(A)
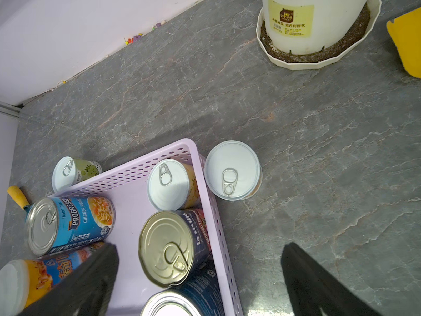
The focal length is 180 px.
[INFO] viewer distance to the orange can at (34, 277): 9.0 inches
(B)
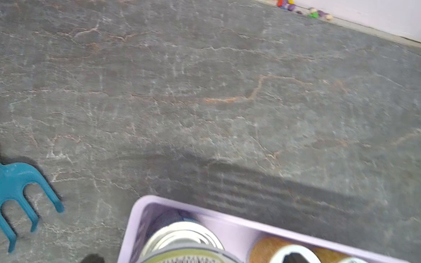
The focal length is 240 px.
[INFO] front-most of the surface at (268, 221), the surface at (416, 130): the surface at (268, 221)
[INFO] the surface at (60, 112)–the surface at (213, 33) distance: 10.5 inches
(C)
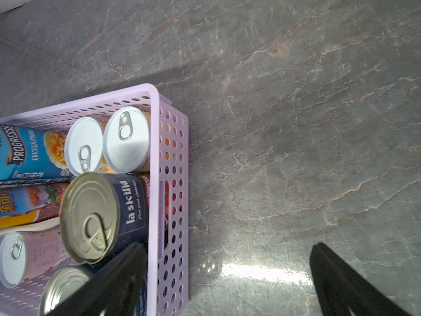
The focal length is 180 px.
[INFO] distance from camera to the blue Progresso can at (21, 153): 10.1 inches
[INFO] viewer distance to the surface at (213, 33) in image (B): 15.9 inches
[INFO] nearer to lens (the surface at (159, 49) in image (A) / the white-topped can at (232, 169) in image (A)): the white-topped can at (232, 169) in image (A)
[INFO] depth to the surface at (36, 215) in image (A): 10.7 inches
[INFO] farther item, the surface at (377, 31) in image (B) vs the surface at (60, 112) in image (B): the surface at (377, 31) in image (B)
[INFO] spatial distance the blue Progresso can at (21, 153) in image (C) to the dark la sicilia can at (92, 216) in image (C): 7.2 inches
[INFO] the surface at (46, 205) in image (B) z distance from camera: 11.7 inches
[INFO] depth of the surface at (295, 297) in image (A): 3.5 inches
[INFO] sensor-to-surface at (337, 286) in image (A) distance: 2.8 inches
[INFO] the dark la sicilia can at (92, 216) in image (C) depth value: 6.4 inches
